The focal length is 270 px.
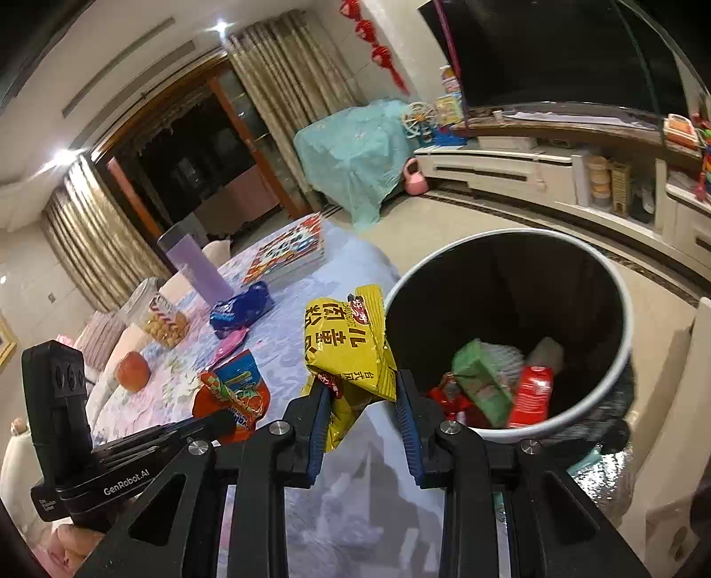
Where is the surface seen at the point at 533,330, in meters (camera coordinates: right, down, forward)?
(0.199, 0.029, 0.272)

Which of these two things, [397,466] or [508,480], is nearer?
[508,480]

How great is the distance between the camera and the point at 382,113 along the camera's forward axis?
62.88 inches

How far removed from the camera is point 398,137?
1.615 meters

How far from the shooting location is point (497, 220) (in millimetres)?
1191

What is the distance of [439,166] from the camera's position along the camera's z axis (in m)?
1.504

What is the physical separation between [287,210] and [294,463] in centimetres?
297.7

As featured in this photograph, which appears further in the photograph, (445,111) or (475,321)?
(445,111)

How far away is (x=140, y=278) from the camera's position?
214.4 cm

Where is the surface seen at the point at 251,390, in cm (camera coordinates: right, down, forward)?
(-7.6, 5.9, 17.3)

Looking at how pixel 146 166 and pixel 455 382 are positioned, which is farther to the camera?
pixel 146 166

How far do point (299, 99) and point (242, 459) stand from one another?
2.875m

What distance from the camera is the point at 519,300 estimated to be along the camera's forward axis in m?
0.266

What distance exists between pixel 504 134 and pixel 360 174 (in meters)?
0.982

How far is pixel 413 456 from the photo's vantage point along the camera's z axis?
74mm

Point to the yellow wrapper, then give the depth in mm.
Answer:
(347, 347), 107 mm

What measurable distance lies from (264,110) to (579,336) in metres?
2.771

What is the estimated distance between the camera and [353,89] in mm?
2150
